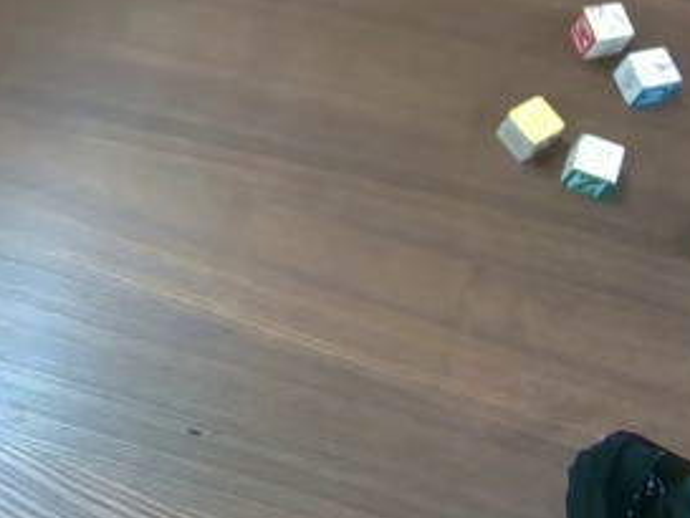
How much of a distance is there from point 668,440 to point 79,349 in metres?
0.389

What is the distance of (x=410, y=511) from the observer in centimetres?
54.1

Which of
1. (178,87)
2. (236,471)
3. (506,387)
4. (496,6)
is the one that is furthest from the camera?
(496,6)

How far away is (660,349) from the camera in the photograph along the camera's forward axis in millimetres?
602

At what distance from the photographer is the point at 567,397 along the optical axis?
58.1cm

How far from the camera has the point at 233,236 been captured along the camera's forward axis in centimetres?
58.9

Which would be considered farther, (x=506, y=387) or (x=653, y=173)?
(x=653, y=173)

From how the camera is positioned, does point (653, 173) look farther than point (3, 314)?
Yes

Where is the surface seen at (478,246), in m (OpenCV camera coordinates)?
(0.092, -0.010, 0.611)

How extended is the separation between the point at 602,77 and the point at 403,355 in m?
0.281

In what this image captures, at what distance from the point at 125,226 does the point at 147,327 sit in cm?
7.8

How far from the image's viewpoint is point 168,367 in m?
0.550

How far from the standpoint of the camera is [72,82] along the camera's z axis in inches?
24.32

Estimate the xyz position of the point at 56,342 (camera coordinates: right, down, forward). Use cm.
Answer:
(-19.7, 5.8, 54.4)

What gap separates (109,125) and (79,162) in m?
0.039

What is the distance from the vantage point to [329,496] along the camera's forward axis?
536mm

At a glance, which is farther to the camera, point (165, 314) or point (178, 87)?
point (178, 87)

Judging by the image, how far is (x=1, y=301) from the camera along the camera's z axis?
0.549 metres

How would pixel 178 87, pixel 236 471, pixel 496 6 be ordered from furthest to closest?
pixel 496 6
pixel 178 87
pixel 236 471

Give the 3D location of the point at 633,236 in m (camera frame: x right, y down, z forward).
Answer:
(0.201, -0.018, 0.628)

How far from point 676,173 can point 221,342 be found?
1.178ft

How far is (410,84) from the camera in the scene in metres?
0.653

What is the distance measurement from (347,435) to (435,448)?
2.24 inches
